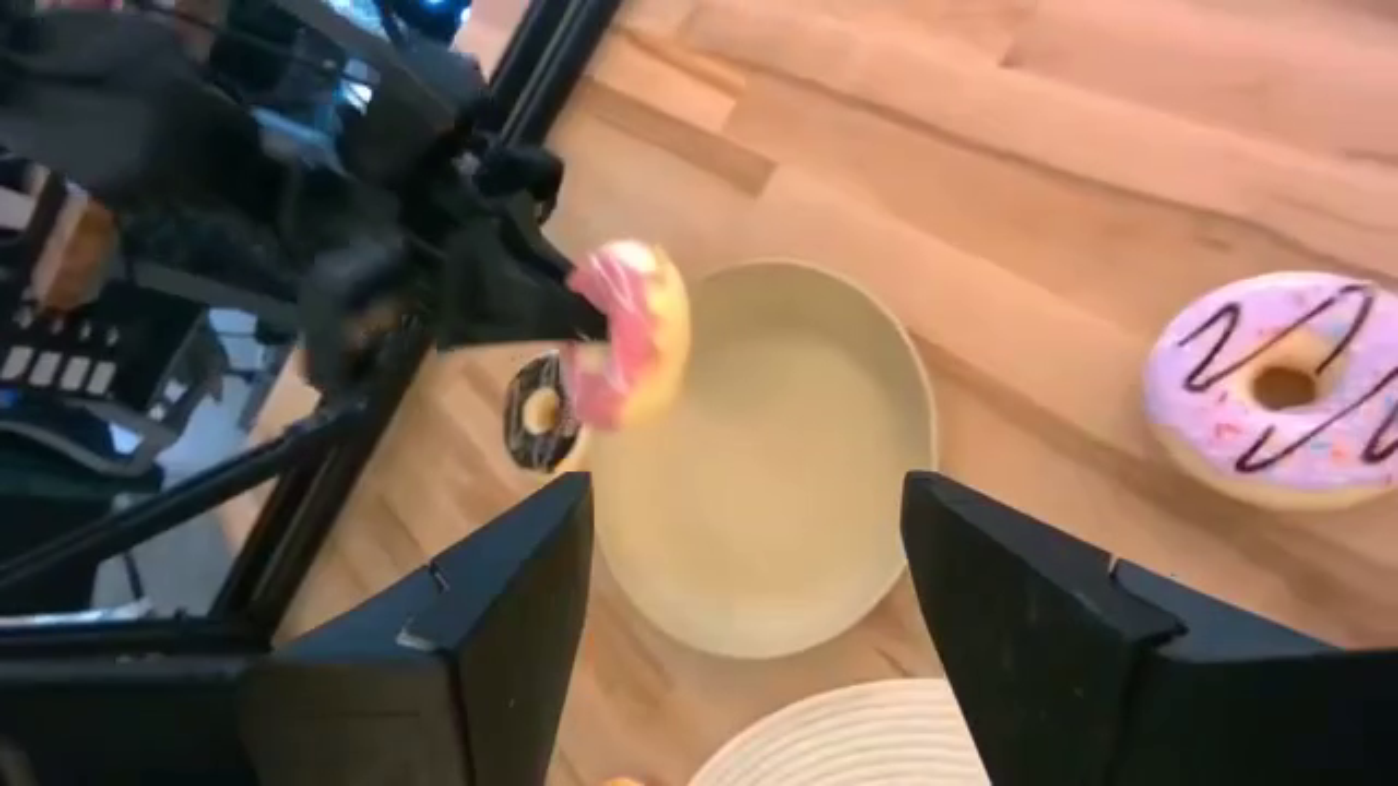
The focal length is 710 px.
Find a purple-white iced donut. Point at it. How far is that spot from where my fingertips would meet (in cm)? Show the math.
Where the fingertips would meet: at (764, 510), depth ≈ 10.9 cm
Purple-white iced donut: at (1285, 389), depth ≈ 25.0 cm
Forward = object depth - fingertip depth = 25.0 - 10.9 = 14.1 cm
Right of the fingertips ≈ 19.9 cm
Down from the fingertips ≈ -1.8 cm
Distance = √(forward² + right² + down²) = √(14.1² + 19.9² + (-1.8)²) = 24.5 cm
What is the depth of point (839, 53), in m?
0.40
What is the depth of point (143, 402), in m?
1.63
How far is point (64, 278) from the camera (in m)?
1.25
